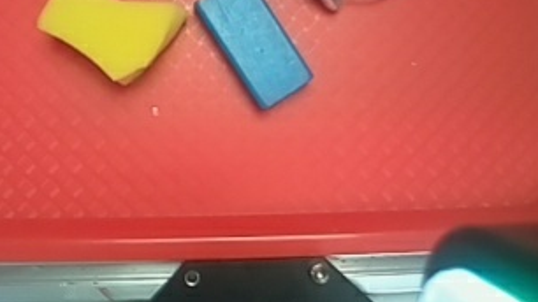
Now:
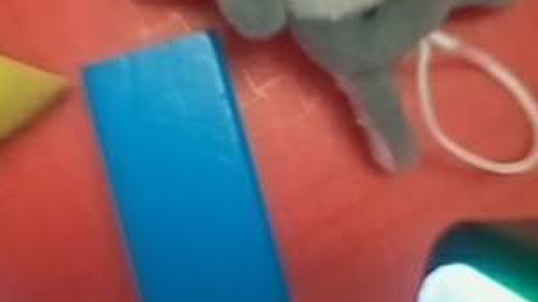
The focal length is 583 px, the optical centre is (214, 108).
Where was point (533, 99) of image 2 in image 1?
out of view
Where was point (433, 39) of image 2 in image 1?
out of view
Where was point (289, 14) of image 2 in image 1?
out of view
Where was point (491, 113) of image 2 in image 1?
out of view
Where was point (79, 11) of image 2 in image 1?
out of view
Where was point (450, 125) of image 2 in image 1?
out of view
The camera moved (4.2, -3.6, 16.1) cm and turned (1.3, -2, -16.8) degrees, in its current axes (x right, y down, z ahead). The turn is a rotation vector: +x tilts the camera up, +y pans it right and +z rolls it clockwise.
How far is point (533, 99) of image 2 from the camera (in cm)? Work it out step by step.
Match in image 1: out of view, so can't triangulate
Depth ~ 13.1 cm
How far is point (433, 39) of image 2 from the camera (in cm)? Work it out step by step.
Match in image 1: out of view, so can't triangulate
Depth ~ 13.0 cm
